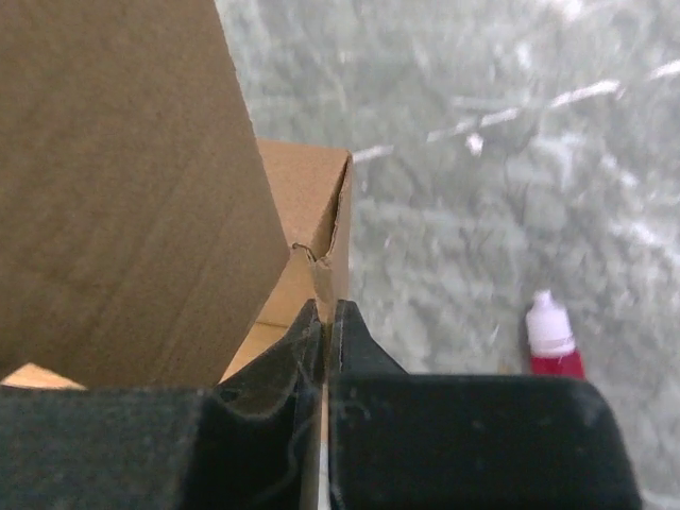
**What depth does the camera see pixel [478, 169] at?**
approx. 20.7 centimetres

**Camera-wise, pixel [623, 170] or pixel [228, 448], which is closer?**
pixel [228, 448]

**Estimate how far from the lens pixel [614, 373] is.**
approx. 19.4 centimetres

